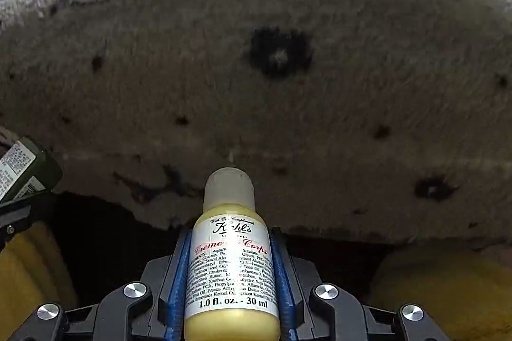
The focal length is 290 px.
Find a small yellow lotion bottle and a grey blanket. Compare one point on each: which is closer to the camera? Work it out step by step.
Small yellow lotion bottle: at (232, 308), depth: about 7.5 cm
Grey blanket: at (400, 70), depth: about 10.5 cm
Depths: 7.5 < 10.5
Answer: small yellow lotion bottle
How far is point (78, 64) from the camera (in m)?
0.152
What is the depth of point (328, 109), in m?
0.128
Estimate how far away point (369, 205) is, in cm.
17.5
